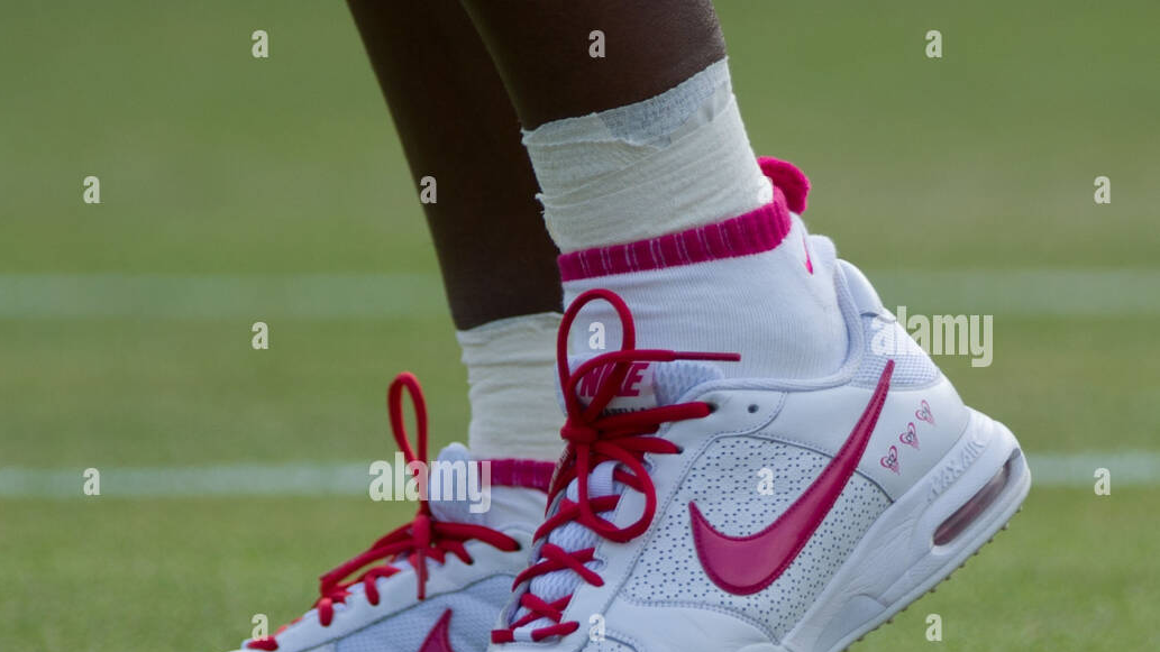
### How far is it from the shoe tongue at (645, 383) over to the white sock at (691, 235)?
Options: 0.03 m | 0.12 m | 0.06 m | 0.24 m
0.06 m

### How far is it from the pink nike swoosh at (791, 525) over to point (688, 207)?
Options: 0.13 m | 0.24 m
0.13 m

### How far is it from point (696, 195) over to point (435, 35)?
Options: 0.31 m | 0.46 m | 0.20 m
0.20 m

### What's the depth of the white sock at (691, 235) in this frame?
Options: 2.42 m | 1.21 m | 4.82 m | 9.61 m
1.21 m

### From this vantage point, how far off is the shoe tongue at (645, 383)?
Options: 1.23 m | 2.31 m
1.23 m

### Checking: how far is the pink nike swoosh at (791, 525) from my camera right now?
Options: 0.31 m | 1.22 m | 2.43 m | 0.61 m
1.22 m

